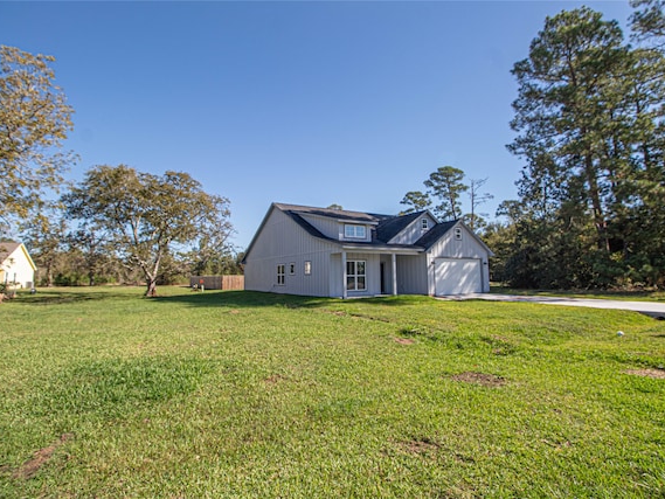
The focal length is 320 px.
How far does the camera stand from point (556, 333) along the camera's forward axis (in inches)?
282

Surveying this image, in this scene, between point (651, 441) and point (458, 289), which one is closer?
point (651, 441)

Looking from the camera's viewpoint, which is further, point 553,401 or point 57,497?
point 553,401

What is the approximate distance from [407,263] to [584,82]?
16509 millimetres

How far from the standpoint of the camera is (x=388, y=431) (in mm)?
2938

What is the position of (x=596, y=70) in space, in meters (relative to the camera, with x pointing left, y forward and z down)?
(-16.19, 19.31, -10.94)

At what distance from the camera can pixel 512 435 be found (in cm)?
282

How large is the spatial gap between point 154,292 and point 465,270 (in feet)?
70.6

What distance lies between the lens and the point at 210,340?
700cm

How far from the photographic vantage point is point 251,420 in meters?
3.24

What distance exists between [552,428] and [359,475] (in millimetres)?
1945

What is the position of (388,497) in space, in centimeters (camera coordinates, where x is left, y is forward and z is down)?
(-37, 210, 163)

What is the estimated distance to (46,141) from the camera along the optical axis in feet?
35.8

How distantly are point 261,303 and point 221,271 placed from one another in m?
31.9

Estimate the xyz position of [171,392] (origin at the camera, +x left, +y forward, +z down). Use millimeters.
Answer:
(1985, 4025, 1762)

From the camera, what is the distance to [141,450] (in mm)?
2767

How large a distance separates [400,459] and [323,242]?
14.3 metres

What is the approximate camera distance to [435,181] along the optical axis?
124ft

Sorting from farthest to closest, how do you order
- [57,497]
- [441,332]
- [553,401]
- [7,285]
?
[7,285], [441,332], [553,401], [57,497]

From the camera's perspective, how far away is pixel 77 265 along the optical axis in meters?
22.6

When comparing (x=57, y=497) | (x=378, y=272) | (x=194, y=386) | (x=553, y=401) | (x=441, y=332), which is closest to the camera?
(x=57, y=497)

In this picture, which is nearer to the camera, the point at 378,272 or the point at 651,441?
the point at 651,441

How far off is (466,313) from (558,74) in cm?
2151
